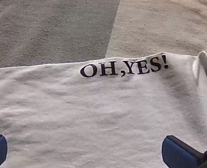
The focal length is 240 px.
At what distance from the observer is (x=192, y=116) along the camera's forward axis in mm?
215

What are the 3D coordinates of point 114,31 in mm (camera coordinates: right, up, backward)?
(12, 58, -260)

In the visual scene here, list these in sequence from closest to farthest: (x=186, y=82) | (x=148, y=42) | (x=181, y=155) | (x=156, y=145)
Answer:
(x=181, y=155)
(x=156, y=145)
(x=186, y=82)
(x=148, y=42)

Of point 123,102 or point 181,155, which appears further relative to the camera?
point 123,102

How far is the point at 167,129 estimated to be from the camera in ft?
0.68

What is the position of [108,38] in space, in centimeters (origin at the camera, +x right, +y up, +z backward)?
(0.6, 4.9, -25.4)

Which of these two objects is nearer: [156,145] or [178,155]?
[178,155]

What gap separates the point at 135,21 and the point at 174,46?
53mm

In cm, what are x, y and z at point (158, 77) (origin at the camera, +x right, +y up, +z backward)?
(5.5, 0.7, -23.4)

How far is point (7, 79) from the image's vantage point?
0.22 meters

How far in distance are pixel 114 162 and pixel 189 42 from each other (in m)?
0.16

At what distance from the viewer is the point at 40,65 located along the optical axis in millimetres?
228

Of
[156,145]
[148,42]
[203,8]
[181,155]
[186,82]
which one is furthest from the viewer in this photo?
[203,8]

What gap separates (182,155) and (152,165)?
0.08 m

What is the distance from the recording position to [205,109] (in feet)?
0.71

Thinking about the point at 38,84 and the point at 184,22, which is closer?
the point at 38,84

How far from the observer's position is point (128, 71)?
23.2 cm

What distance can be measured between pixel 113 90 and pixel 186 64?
0.08 m

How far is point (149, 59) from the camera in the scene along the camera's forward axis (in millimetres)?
242

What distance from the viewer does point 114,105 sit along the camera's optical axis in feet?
0.70

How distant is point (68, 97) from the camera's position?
214 millimetres

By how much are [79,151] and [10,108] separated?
7.4cm

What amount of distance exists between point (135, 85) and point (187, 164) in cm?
12.6
